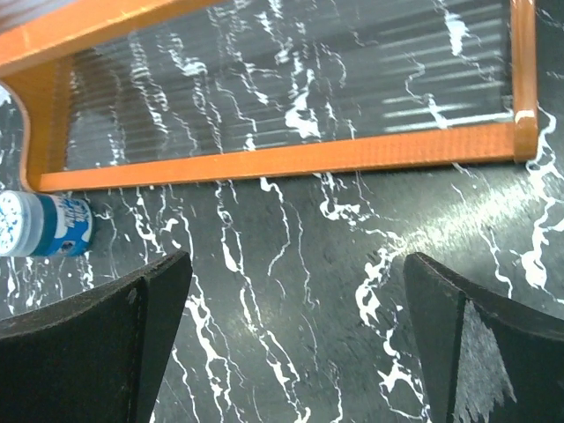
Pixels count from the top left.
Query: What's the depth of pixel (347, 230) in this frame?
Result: 27.5 cm
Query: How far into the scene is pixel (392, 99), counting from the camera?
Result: 26.4 cm
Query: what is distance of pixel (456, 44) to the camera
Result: 24.4 cm
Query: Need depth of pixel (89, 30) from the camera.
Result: 18.4 cm
